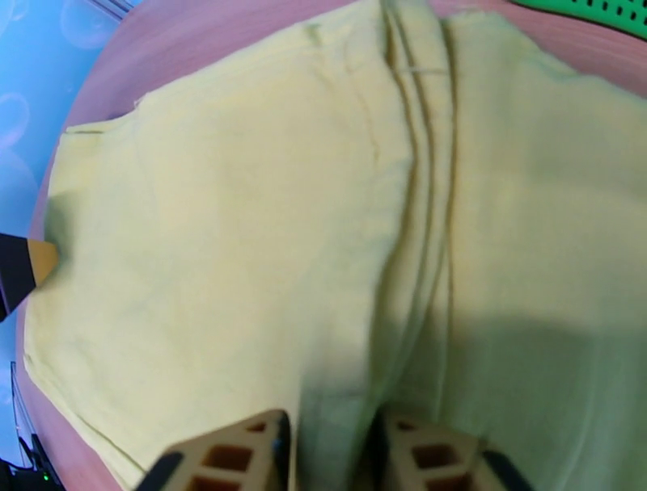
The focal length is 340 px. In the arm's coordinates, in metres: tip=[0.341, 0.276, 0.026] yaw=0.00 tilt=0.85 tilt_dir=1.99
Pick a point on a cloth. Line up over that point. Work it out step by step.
Cloth: at (385, 205)
Spot straight below the gripper: (340, 422)
Offset right in the image ≈ 0.014 m
Offset up in the image ≈ 0.066 m
Image right, in the arm's axes = (cos(yaw), sin(yaw)) = (cos(0.00), sin(0.00)) = (1.000, 0.000)
Image up, in the arm's axes = (-sin(yaw), cos(yaw)) = (0.000, 1.000)
Move = offset right * image right + offset up * image up = 0.014 * (1.000, 0.000) + 0.066 * (0.000, 1.000) = (0.014, 0.066) m
Target = tip + move = (0.341, 0.276) + (0.014, 0.066) = (0.355, 0.342) m
Distance to move = sqrt(0.014^2 + 0.066^2) = 0.067 m
Lined up before the move (within 0.02 m)? 0.067 >= 0.02, so no
